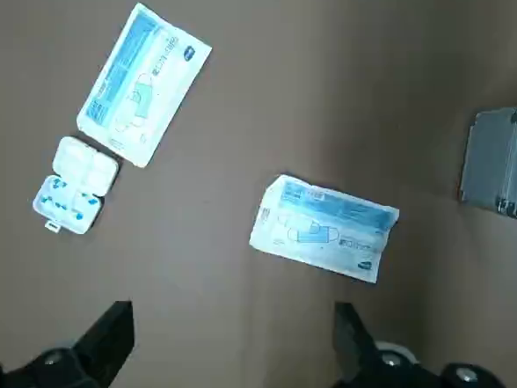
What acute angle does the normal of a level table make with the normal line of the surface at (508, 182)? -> about 88°
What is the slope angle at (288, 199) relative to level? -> about 2°
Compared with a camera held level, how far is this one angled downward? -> about 82°
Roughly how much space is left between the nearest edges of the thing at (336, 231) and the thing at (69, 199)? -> about 10 in
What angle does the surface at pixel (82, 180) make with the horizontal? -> about 5°
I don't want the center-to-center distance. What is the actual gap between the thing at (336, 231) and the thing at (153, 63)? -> about 8 in
